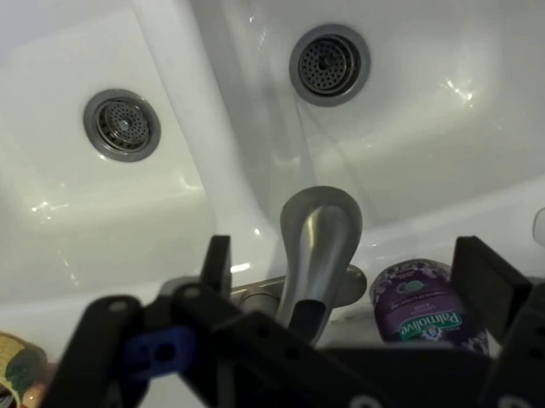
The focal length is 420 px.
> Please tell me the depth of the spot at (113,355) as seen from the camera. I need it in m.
Close to 0.090 meters.
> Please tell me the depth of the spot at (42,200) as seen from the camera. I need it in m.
Close to 0.680 meters.
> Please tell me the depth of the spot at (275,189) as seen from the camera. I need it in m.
Close to 0.600 meters.
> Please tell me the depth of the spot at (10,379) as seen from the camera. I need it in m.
Close to 0.495 meters.
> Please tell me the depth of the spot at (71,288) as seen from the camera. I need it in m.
Close to 0.549 meters.
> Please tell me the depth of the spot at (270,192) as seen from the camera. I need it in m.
Close to 0.574 meters.
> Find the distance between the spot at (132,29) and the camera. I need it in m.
Its depth is about 0.562 meters.
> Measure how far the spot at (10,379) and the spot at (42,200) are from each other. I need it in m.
It comes to 0.292 meters.
